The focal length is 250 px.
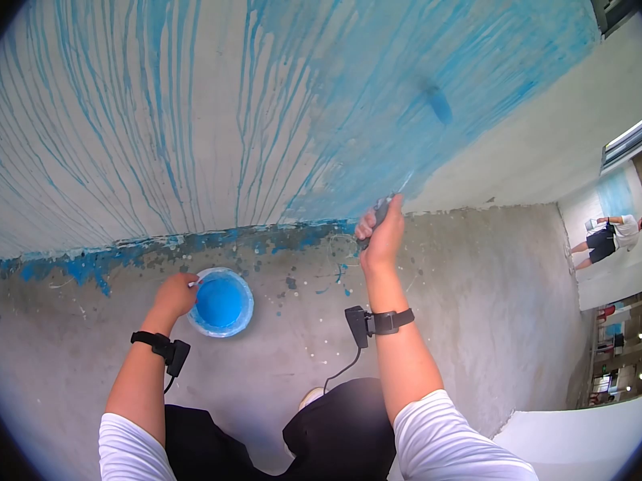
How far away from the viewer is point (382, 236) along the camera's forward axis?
369 millimetres

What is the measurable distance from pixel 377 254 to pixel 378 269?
24 mm

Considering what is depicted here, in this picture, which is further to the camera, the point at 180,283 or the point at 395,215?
the point at 180,283

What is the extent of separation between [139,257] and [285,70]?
680 mm

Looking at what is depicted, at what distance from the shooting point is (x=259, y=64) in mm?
237

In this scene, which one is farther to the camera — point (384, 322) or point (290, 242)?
point (290, 242)

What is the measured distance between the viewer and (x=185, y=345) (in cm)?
36.3

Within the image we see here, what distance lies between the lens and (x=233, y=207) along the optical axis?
61.4cm

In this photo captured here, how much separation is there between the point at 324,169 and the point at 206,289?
0.46m

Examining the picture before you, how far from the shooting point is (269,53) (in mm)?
225

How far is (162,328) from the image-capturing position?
12.66 inches

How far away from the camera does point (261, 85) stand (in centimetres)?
27.1

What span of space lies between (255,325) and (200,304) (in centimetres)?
18.5

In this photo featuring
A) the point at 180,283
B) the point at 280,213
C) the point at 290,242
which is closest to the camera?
the point at 180,283

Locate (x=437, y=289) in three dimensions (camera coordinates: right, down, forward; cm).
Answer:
(53.3, 22.9, 103.6)

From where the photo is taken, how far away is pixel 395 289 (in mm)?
374

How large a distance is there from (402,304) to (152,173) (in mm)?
491

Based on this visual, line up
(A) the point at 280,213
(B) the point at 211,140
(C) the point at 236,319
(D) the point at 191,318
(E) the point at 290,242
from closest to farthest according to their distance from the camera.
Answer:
(B) the point at 211,140
(D) the point at 191,318
(C) the point at 236,319
(A) the point at 280,213
(E) the point at 290,242

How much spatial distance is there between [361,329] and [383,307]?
5.3cm

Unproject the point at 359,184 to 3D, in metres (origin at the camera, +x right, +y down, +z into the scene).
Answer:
(0.109, -0.156, 0.675)

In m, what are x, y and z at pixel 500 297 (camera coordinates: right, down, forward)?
(1.166, 0.388, 1.279)

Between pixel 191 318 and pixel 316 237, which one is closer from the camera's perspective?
pixel 191 318

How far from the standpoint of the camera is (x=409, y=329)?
13.99 inches
